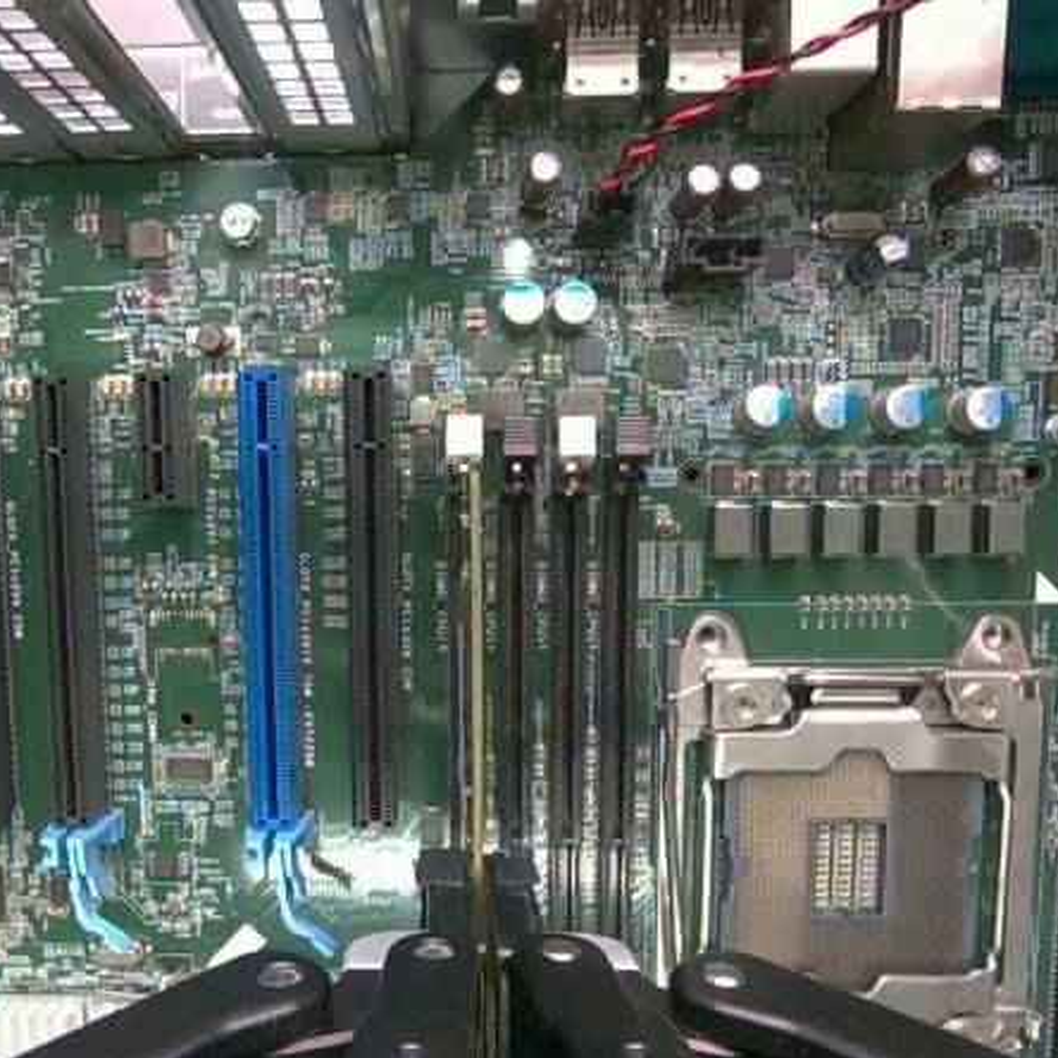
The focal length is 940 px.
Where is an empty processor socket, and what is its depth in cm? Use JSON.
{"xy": [851, 847], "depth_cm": 18.9}
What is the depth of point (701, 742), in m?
0.189
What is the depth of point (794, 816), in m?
0.188
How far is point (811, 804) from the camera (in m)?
0.188
